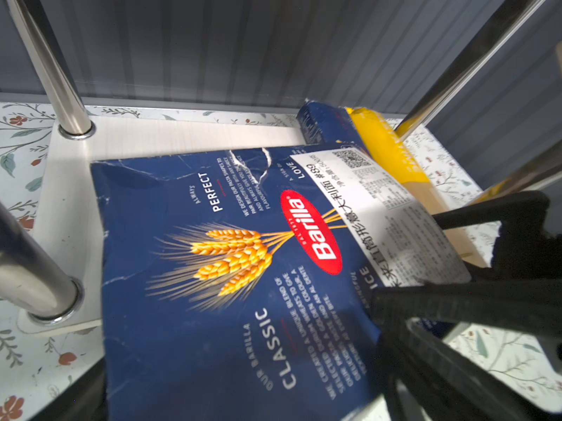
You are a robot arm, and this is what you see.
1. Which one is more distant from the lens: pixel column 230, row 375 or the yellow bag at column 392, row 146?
The yellow bag at column 392, row 146.
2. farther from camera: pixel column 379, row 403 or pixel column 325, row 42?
Pixel column 325, row 42.
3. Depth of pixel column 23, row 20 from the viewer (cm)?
Approximately 13.8 centimetres.
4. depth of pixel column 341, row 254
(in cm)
Approximately 12.5 centimetres.
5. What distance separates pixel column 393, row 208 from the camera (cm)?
Approximately 15.4 centimetres.
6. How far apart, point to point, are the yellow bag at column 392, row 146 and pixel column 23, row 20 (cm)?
Approximately 40.1 centimetres.
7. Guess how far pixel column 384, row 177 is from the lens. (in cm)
Approximately 17.4 centimetres.
